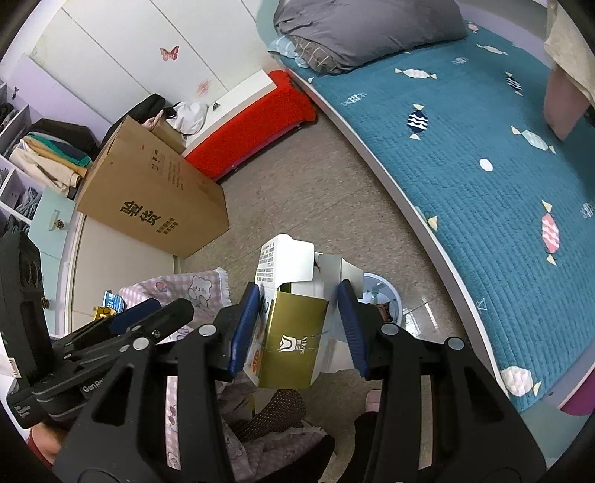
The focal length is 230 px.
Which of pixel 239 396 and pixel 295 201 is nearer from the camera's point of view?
pixel 239 396

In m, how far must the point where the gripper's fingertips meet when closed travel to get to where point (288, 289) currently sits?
0.026

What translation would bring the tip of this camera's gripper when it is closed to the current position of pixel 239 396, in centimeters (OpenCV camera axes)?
(-12.9, 32.7, 25.7)

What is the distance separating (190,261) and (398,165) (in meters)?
1.327

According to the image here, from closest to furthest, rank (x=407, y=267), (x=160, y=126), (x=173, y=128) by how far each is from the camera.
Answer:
(x=407, y=267), (x=160, y=126), (x=173, y=128)

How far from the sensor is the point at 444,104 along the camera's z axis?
55.1 cm

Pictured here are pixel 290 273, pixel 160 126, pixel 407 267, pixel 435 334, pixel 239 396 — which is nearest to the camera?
pixel 290 273

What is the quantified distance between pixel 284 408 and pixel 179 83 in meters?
1.722

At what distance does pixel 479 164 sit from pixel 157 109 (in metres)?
1.525

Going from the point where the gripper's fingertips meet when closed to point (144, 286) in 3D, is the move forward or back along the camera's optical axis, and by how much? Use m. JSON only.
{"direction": "forward", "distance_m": 0.284}

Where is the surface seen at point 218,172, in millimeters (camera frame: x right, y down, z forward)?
(-517, -359, 1382)

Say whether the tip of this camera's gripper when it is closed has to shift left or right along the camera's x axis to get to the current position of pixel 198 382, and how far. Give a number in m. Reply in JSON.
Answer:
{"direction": "left", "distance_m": 0.031}

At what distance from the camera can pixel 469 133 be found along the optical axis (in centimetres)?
48.1

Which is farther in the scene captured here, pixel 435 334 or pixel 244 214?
pixel 244 214

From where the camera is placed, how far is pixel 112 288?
82.1cm

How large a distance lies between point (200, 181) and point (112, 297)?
0.961 meters

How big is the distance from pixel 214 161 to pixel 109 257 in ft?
2.743

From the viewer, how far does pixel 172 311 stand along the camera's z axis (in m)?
0.129

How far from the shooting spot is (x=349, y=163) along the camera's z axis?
1136mm

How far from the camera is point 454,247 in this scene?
418 millimetres

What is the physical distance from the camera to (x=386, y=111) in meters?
0.632

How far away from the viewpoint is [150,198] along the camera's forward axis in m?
0.932

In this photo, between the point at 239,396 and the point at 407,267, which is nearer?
the point at 239,396

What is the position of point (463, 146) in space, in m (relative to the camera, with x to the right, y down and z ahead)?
(0.450, -0.227, 0.481)

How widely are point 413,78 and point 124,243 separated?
5.227ft

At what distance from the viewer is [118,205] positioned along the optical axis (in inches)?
33.59

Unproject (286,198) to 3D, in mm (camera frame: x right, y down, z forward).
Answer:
(-69, -162, 1226)
